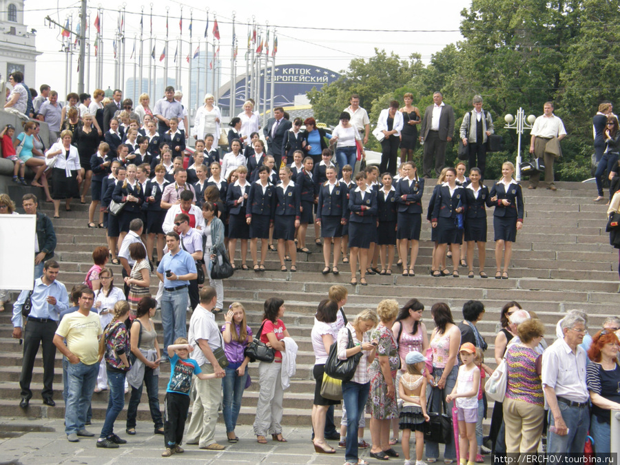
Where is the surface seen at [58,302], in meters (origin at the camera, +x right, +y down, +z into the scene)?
(-3.23, 0.89, 8.95)

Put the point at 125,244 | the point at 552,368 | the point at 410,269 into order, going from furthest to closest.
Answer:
the point at 410,269 > the point at 125,244 > the point at 552,368

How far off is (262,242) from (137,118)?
612cm

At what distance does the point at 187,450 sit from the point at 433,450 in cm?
264

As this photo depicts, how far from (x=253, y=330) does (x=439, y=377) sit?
405 centimetres

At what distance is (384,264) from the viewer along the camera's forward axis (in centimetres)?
1225

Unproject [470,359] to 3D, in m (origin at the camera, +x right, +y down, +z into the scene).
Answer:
(1.60, 1.27, 6.98)

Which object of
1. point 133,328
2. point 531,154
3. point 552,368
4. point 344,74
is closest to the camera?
point 552,368

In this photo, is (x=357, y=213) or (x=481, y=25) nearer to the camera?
(x=357, y=213)

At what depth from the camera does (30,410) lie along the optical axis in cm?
888

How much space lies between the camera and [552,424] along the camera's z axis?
6.34 meters

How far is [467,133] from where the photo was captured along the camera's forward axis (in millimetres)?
15234

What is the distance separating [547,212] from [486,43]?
26.7m

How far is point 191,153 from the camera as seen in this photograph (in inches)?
635

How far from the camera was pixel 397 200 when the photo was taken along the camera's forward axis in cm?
1205

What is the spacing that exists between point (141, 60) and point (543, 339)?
3923 centimetres

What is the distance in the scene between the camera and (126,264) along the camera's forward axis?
10102mm

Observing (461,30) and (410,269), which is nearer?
(410,269)

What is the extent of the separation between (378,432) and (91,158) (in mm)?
9157

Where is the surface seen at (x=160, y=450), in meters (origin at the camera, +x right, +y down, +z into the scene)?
(-1.62, 2.35, 7.52)

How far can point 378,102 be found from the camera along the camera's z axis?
51.5 metres

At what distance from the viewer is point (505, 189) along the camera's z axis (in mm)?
11859

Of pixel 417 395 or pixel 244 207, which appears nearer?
pixel 417 395
